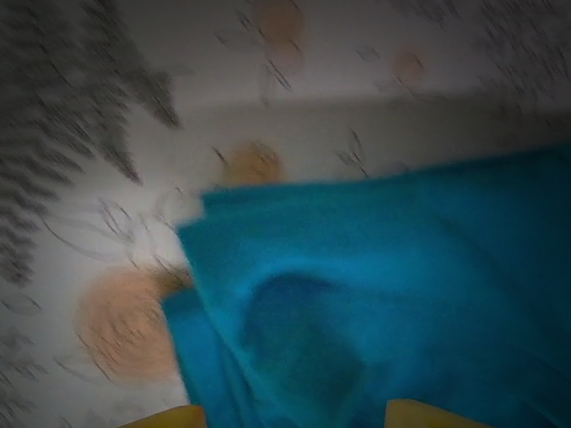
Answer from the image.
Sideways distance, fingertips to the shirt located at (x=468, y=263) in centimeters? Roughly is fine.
right by 5cm

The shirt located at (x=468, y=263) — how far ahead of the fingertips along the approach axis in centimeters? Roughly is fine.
6cm

